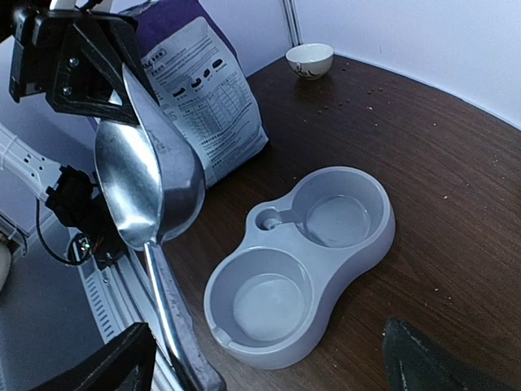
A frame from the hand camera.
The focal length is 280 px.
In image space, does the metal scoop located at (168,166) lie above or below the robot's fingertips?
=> above
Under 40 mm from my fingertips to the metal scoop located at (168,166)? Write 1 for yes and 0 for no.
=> 0
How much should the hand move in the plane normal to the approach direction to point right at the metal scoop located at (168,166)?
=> 39 mm to the left, 55 mm up
